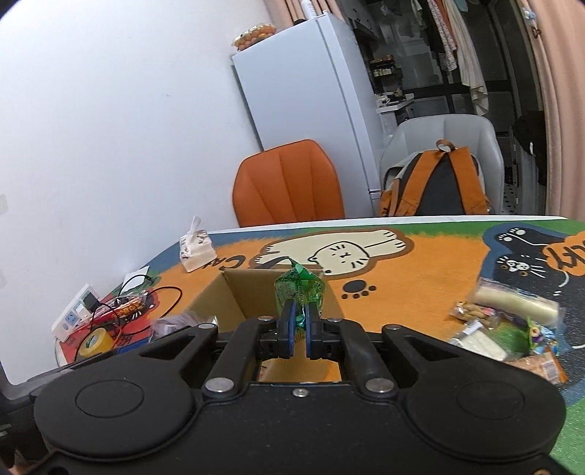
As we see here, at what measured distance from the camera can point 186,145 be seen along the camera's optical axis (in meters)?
0.99

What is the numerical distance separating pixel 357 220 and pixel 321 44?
33.09 inches

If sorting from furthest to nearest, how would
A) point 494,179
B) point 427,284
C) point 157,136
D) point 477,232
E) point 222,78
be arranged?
point 222,78, point 157,136, point 494,179, point 477,232, point 427,284

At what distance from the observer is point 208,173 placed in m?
1.08

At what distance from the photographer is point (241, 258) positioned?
632 millimetres

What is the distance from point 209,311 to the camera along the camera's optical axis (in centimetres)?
33.6

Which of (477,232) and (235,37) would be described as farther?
(235,37)

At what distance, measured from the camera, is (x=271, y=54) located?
103.5cm

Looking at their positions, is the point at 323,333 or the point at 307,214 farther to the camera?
the point at 307,214

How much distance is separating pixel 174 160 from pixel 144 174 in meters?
0.14

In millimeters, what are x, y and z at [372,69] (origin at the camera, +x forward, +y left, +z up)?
(2593, -820, 1952)

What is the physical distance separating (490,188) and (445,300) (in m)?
0.56

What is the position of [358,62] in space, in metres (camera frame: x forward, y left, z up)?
(1.141, -0.292, 0.897)

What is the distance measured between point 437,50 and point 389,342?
270.6cm

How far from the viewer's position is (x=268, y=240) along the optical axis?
0.68 meters

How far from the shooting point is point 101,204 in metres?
0.71

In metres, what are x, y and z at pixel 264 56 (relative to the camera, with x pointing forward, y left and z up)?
(1.050, 0.163, 0.850)

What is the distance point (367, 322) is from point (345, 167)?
96.3 centimetres

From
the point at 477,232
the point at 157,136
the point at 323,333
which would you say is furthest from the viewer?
the point at 157,136

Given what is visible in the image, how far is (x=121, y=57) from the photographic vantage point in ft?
2.24

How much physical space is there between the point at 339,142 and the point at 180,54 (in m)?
0.82

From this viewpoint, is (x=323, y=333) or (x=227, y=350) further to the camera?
(x=323, y=333)

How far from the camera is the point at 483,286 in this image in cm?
28.0
